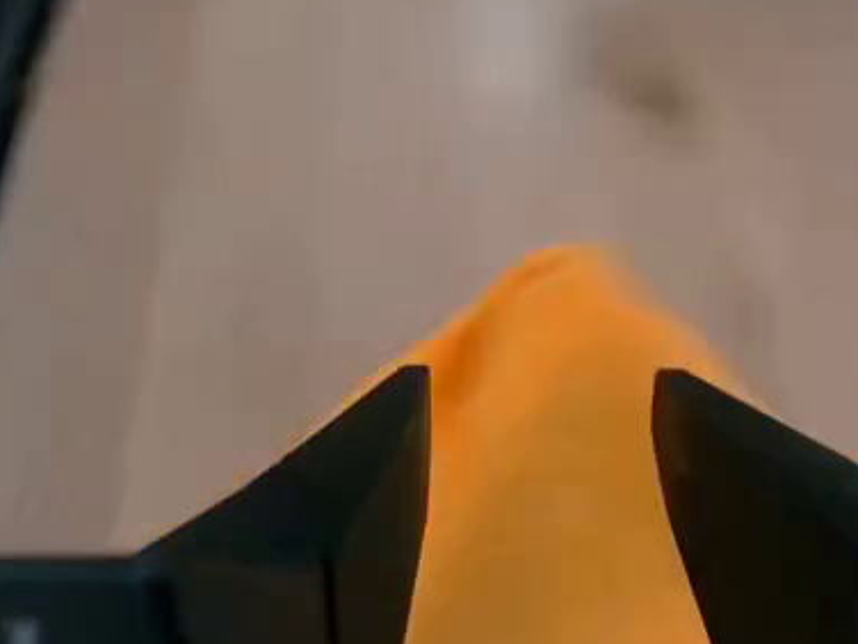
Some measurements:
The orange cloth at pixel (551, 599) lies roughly nine centimetres from the fingertips.
